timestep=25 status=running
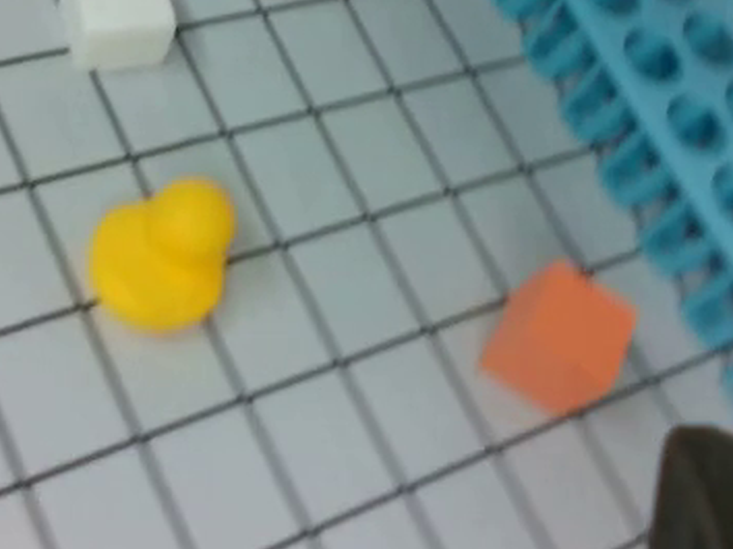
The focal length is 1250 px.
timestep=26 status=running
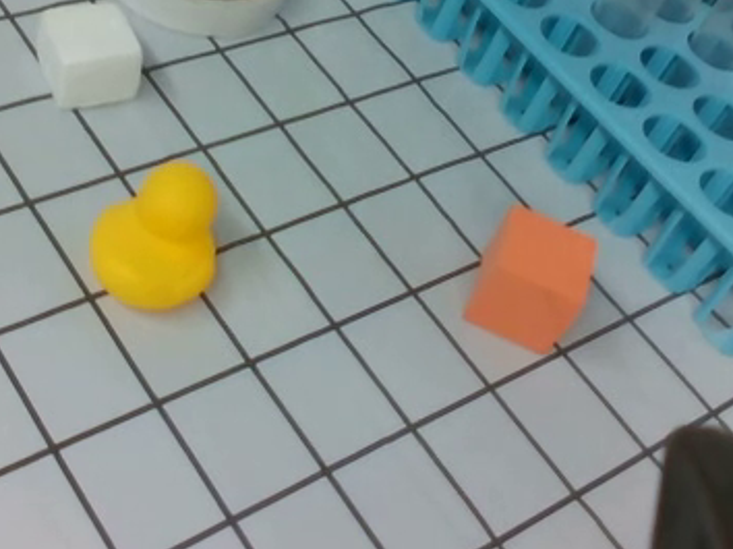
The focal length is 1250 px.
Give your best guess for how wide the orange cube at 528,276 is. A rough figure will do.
4 centimetres or so.
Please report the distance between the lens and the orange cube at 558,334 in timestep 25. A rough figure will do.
Looks like 43 centimetres.
